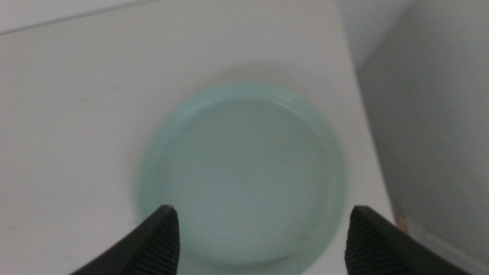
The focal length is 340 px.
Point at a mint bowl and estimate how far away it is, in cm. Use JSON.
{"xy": [243, 177], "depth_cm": 31.7}
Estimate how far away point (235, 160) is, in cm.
32.0
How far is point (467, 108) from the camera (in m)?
0.40
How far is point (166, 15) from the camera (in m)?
0.35
